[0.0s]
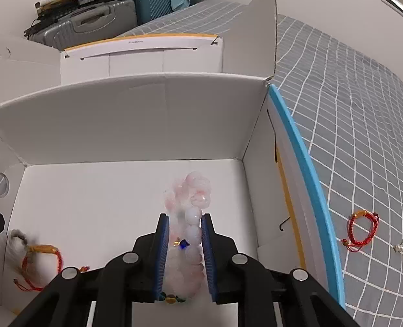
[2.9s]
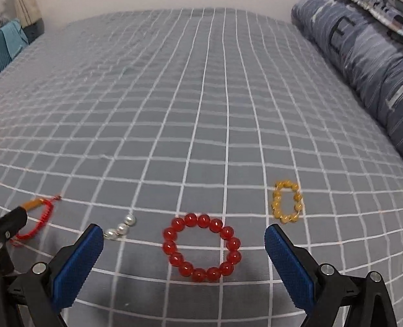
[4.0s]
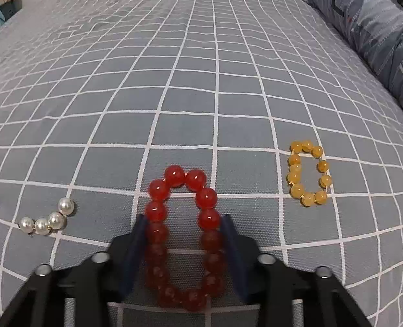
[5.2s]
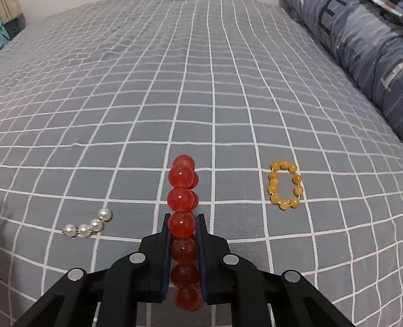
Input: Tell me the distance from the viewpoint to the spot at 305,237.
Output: approx. 163 mm
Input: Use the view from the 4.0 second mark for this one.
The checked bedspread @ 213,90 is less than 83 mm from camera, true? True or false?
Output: false
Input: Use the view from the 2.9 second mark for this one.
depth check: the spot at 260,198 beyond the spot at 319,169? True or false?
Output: false
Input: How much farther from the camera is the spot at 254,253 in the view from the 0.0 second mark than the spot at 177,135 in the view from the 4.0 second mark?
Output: 39 mm
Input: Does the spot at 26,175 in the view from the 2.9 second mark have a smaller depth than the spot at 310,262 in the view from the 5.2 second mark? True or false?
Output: false
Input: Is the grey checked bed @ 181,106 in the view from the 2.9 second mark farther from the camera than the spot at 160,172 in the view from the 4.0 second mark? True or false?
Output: true
